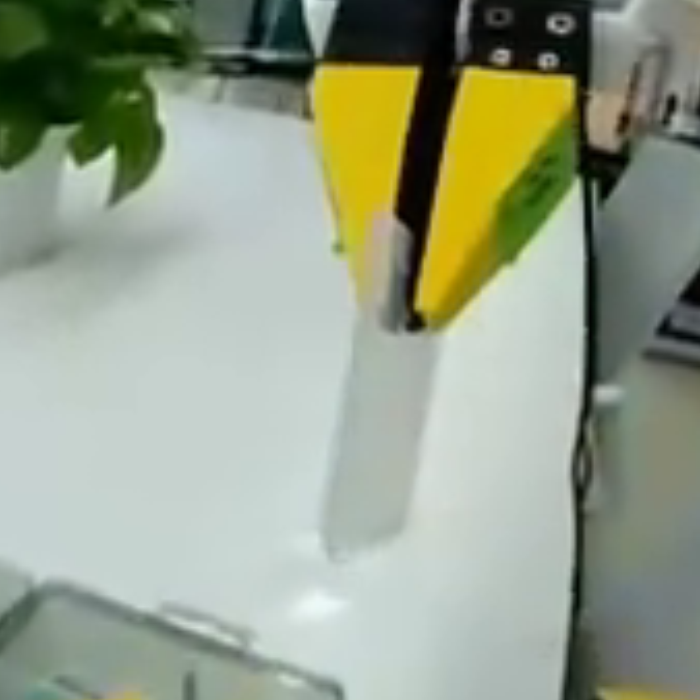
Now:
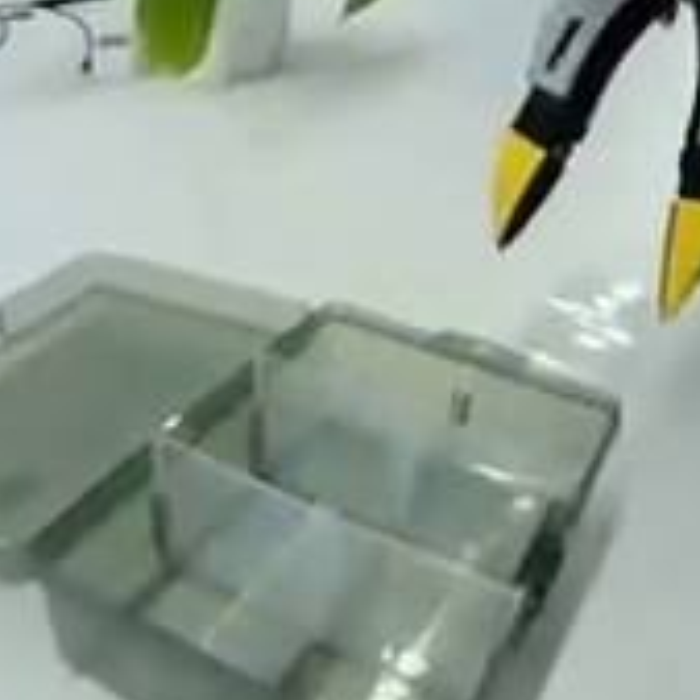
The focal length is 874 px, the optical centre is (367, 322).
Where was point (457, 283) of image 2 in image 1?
[203, 519]
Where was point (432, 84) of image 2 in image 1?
[201, 271]
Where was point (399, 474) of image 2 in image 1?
out of view
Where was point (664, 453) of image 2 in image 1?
out of view
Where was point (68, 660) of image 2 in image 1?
out of view
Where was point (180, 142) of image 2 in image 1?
out of view
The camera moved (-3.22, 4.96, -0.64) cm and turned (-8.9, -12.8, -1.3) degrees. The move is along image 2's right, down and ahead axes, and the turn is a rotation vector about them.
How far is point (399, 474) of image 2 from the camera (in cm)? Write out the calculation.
Match in image 1: out of view, so can't triangulate
Estimated depth ~ 30.9 cm
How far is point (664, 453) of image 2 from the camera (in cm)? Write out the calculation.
Match in image 1: out of view, so can't triangulate
Estimated depth ~ 33.5 cm
